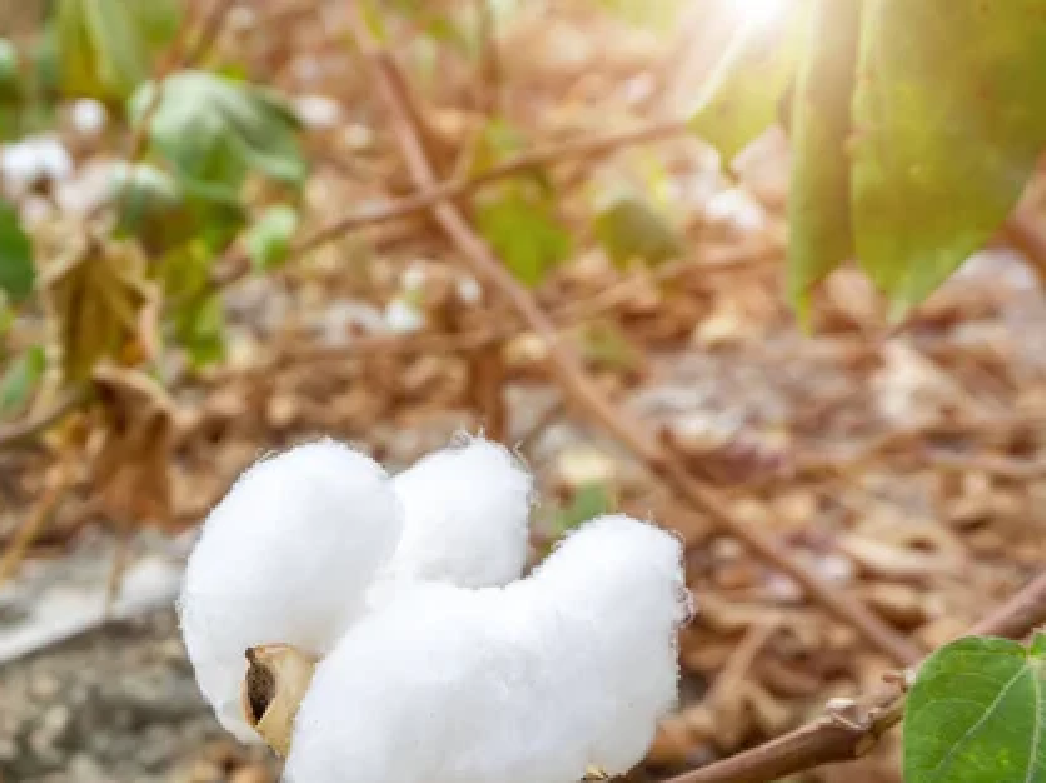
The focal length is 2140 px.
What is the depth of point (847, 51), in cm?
30.2
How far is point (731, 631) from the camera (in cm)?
60.0
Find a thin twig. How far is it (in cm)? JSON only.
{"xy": [606, 409], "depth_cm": 53.3}
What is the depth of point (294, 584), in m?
0.231
